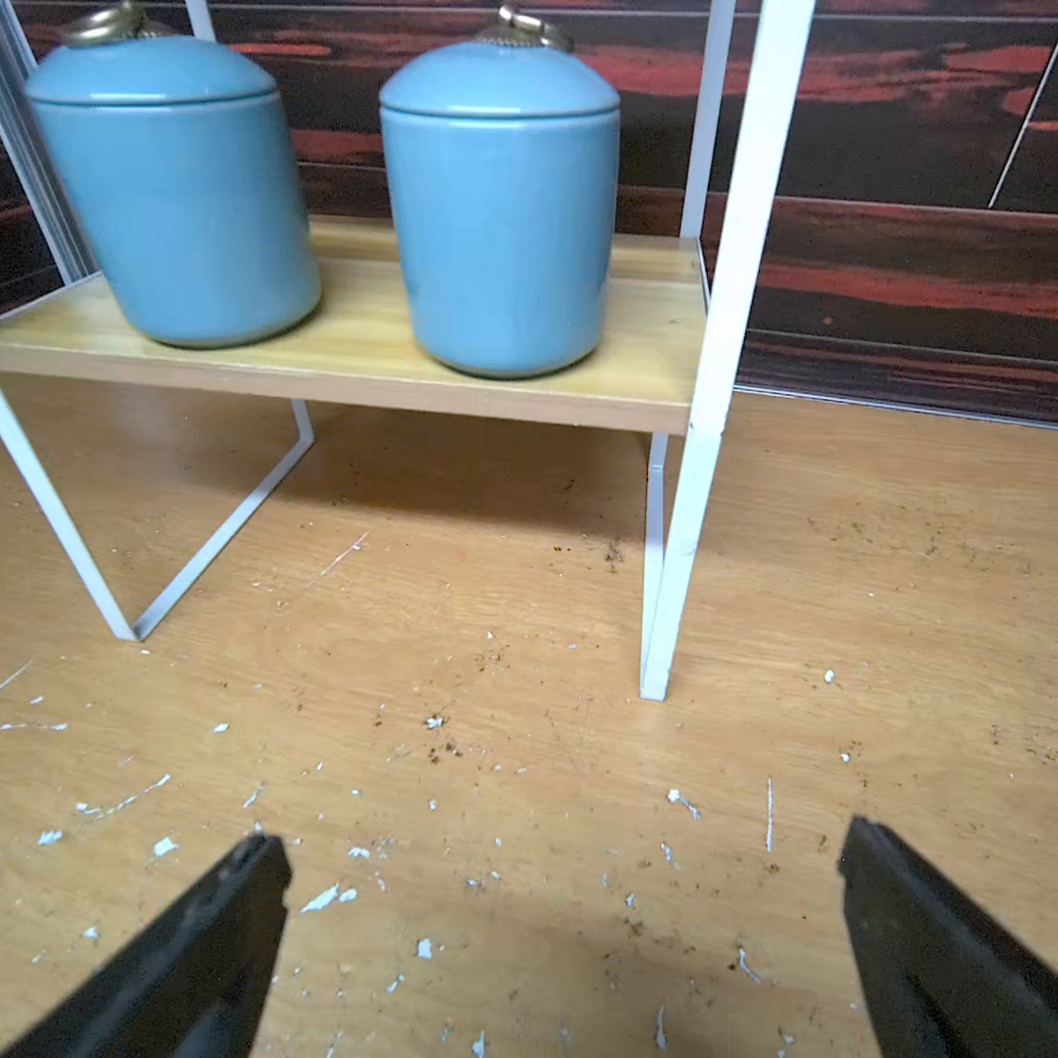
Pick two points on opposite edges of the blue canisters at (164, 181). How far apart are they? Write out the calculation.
Real size: about 7.7 cm
Edges: (76, 216), (289, 134)
Size in the image = sqrt((289 - 76)^2 + (216 - 134)^2) = 228 px
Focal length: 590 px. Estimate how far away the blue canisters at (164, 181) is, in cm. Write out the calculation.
Depth = focal length * real size / size in the image = 590 * 7.7 / 228 = 19.9 cm
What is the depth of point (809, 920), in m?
0.231
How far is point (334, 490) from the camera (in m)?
0.437
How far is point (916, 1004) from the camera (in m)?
0.078
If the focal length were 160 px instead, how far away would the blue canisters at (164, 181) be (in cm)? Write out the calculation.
Depth = focal length * real size / size in the image = 160 * 7.7 / 228 = 5.4 cm
